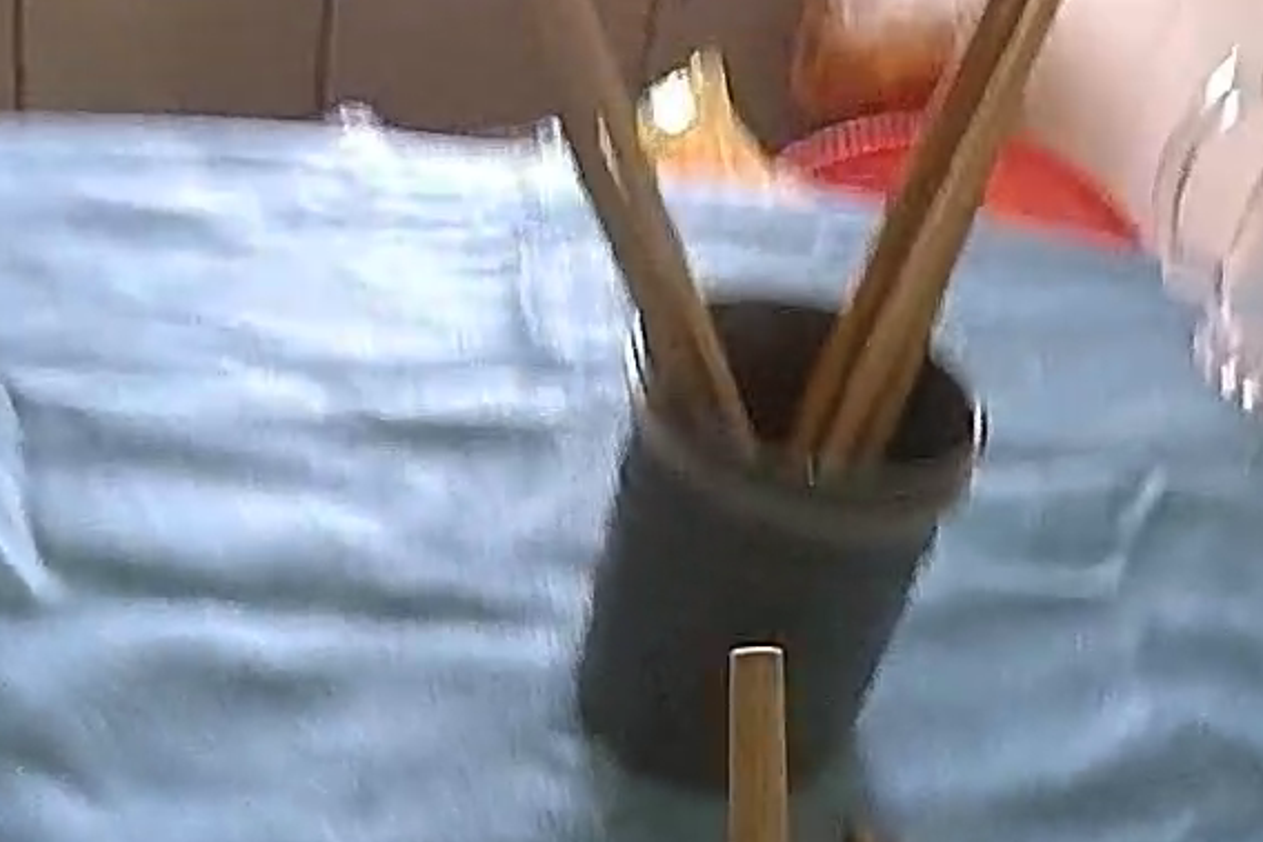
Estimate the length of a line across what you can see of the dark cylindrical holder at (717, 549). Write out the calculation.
Actual size ~ 6.9 cm
Edges: (611, 516), (914, 577)
Size in pixels = sqrt((914 - 611)**2 + (577 - 516)**2) = 309 px
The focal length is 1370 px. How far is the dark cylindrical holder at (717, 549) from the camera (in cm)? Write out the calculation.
Depth = focal length * actual size / size in pixels = 1370 * 6.9 / 309 = 30.6 cm
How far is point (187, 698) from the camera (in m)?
0.318
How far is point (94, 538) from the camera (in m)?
0.352
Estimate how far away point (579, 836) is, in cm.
31.8
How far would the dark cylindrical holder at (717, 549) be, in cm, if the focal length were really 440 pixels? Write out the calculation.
Depth = focal length * actual size / size in pixels = 440 * 6.9 / 309 = 9.8 cm
